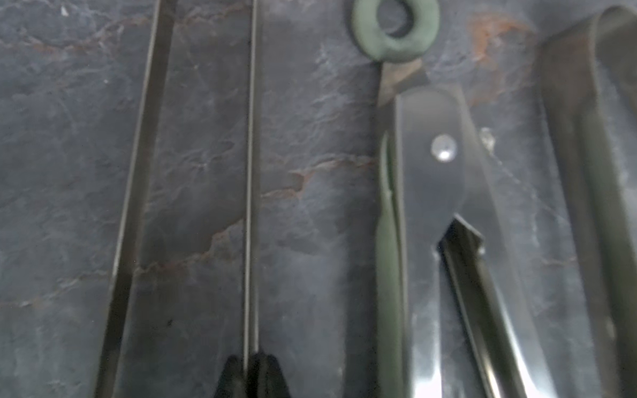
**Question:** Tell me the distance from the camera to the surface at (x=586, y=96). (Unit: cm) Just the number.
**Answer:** 10.5

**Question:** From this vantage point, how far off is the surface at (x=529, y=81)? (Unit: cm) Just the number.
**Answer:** 11.5

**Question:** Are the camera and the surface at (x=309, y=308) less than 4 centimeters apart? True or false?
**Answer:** false

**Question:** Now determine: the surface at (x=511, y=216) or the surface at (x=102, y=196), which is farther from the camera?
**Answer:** surface at (x=511, y=216)

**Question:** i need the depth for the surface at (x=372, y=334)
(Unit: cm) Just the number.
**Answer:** 10.5

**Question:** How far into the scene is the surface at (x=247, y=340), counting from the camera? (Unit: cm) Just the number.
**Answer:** 9.6

